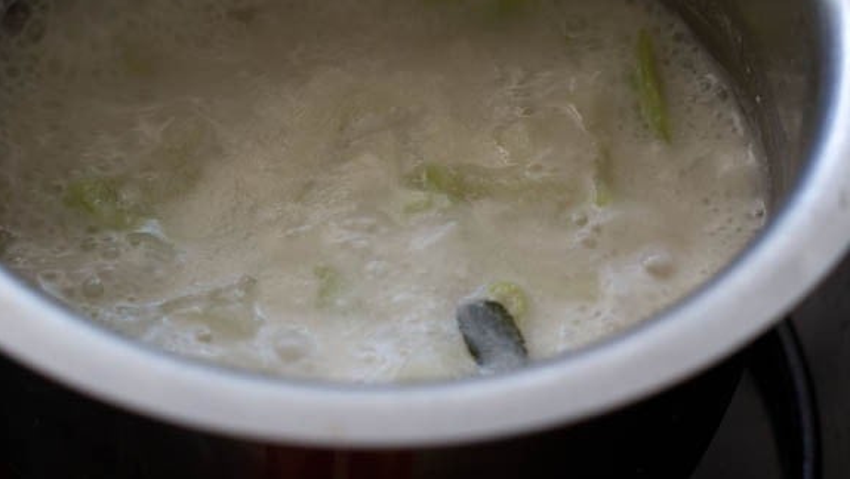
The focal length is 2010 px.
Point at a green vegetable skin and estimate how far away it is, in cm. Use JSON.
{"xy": [650, 89], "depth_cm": 40.2}
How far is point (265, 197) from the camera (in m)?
0.38
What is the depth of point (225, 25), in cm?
41.5
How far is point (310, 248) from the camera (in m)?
0.37
